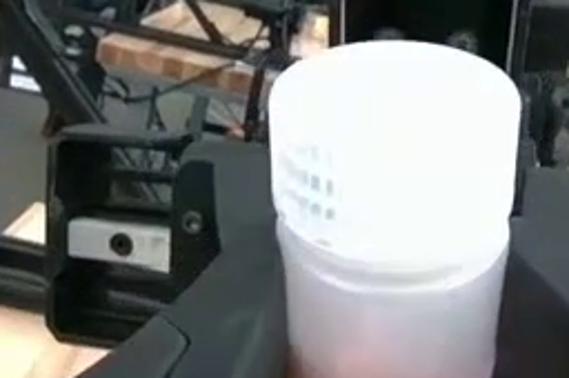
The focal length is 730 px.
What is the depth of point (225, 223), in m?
0.15
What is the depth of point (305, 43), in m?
1.76
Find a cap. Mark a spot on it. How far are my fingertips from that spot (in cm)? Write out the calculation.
Where the fingertips would meet: pixel (404, 259), depth ~ 10.9 cm
Cap: pixel (394, 152), depth ~ 7.9 cm
Ahead = object depth - fingertip depth = 7.9 - 10.9 = -3.0 cm
Right of the fingertips ~ -0.4 cm
Down from the fingertips ~ -1.7 cm
Total distance = sqrt(ahead**2 + right**2 + down**2) = sqrt((-3.0)**2 + (-0.4)**2 + (-1.7)**2) = 3.5 cm
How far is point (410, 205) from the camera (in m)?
0.08
